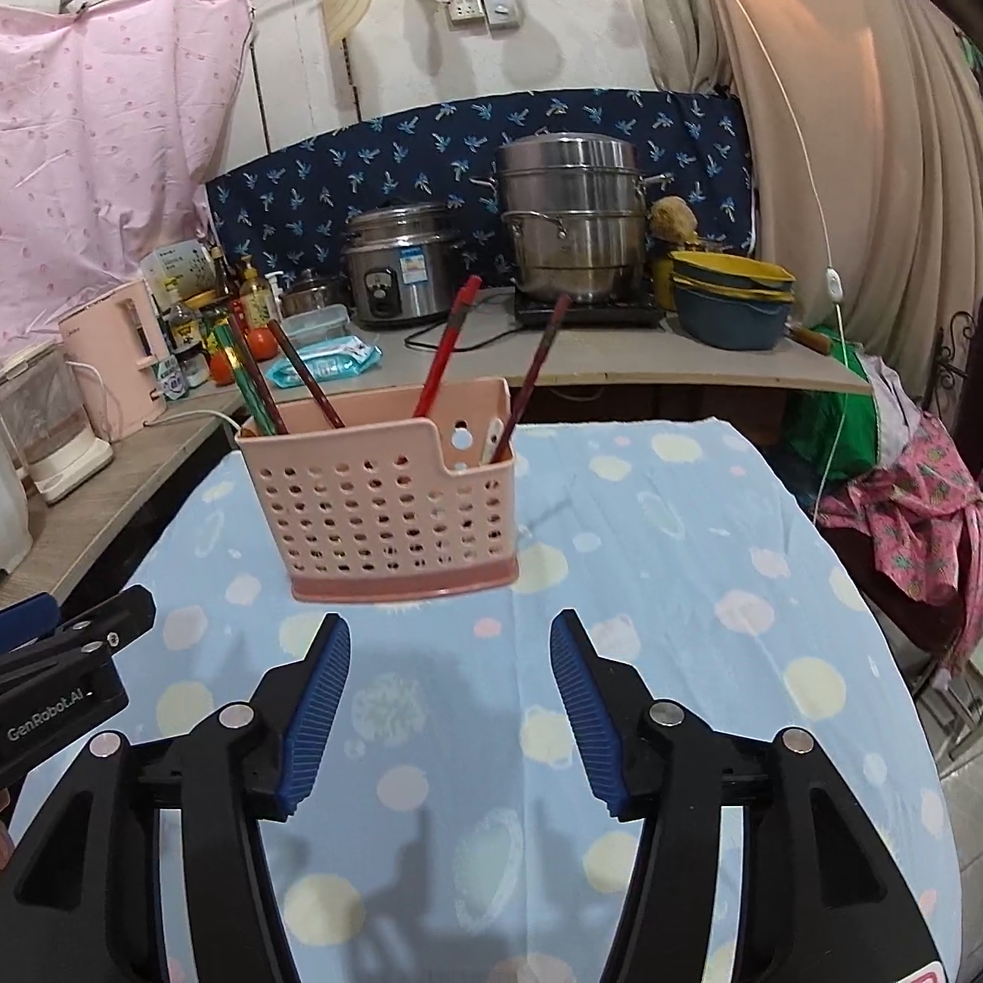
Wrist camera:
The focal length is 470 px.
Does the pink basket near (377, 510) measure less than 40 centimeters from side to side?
yes
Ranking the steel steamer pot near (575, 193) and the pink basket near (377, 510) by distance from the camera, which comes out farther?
the steel steamer pot
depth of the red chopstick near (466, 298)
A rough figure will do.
29 centimeters
